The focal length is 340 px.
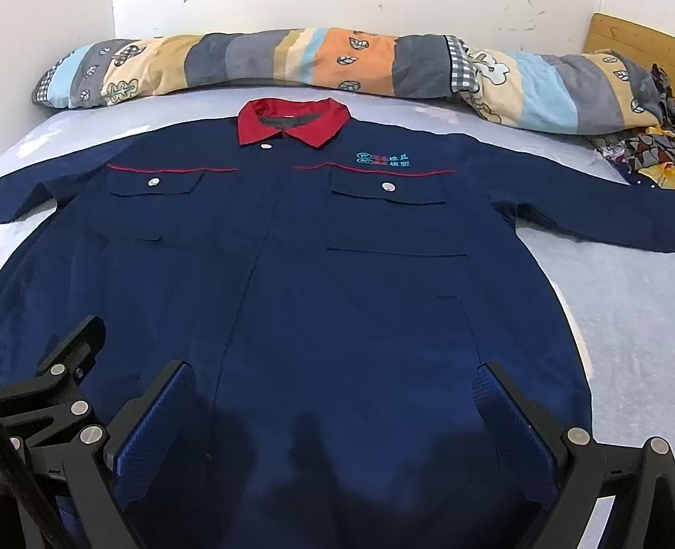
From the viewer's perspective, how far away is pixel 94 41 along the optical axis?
82.8 centimetres

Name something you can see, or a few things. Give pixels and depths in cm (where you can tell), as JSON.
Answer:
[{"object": "pale blue sheet", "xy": [669, 305]}, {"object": "large navy work jacket", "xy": [297, 272], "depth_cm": 26.0}, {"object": "rolled striped quilt", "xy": [341, 64], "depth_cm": 60.9}, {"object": "red collar", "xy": [292, 121], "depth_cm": 49.0}]

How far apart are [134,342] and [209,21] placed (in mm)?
1308

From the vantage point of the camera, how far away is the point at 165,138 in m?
0.448

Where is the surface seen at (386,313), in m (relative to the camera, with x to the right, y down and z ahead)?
(0.035, 0.028, 0.235)

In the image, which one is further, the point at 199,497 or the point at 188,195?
the point at 188,195

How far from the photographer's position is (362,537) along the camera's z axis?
5.21 inches

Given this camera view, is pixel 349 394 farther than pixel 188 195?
No

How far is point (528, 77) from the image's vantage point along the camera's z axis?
562 mm

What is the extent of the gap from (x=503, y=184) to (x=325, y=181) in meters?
0.217

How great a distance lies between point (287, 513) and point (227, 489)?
35mm

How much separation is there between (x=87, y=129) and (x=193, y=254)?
62.0cm

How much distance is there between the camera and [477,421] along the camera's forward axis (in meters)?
0.178

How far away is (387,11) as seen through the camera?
915 millimetres

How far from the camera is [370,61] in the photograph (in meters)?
0.600

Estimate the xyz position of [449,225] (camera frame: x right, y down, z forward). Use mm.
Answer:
(107, -46, 306)

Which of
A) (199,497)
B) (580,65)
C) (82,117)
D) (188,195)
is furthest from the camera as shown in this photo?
(82,117)

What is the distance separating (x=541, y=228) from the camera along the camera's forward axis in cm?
33.1
